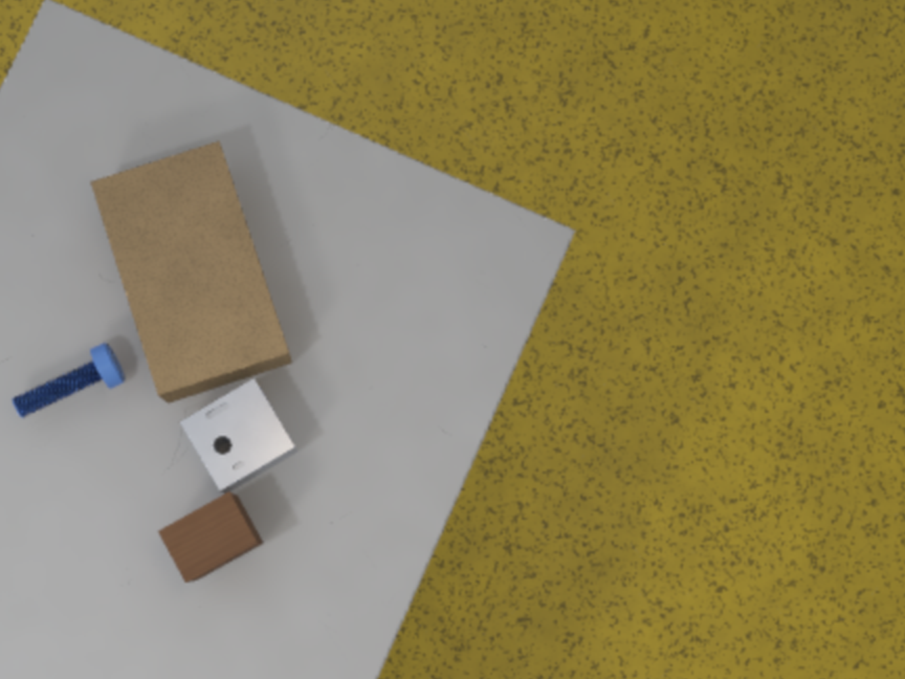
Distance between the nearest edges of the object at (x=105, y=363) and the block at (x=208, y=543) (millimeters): 130 mm
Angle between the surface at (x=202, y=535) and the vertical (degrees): 90 degrees
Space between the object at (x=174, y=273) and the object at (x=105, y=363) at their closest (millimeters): 27 mm
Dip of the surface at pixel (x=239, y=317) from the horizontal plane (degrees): 0 degrees
